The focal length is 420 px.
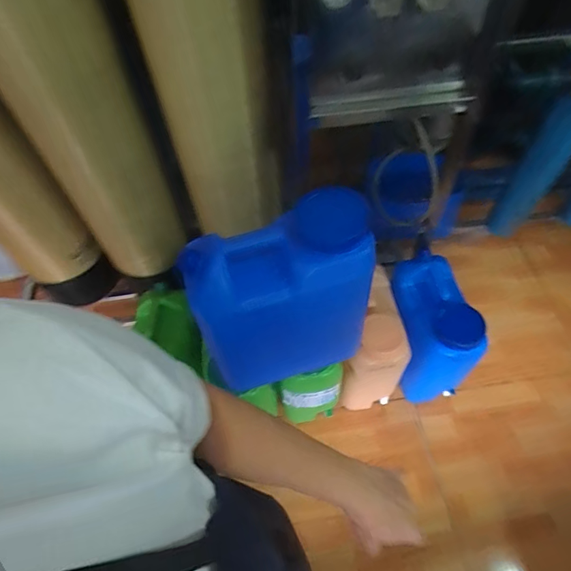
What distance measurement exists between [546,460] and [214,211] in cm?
120.4

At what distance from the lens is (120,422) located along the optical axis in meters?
0.202

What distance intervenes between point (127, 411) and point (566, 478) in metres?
1.411

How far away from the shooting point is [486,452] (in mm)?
1277

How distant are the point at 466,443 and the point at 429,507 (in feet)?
0.755

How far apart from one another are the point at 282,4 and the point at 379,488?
970 mm

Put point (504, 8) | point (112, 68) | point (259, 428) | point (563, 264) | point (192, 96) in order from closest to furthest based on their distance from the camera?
1. point (259, 428)
2. point (504, 8)
3. point (112, 68)
4. point (192, 96)
5. point (563, 264)

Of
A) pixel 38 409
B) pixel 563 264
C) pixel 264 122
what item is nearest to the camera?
pixel 38 409

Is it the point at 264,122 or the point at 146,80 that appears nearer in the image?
the point at 146,80

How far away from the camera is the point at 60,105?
858 mm

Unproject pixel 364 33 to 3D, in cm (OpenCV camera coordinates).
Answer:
(12.9, -41.2, 68.7)

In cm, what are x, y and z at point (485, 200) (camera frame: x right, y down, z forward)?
(72.7, -30.8, 152.6)

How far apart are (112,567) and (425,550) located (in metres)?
1.222

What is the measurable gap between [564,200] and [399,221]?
67.5cm

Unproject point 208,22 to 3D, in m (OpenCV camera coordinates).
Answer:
(-0.135, -0.458, 0.732)

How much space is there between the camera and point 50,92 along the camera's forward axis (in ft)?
2.696

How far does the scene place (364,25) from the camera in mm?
672

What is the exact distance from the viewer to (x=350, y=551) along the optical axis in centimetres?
114.1

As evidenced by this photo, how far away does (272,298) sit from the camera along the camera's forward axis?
687mm

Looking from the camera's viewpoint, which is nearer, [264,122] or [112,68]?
[112,68]

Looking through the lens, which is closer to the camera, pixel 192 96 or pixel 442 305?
pixel 192 96

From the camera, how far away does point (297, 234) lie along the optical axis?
66.5 cm

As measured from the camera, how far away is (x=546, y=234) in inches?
64.60
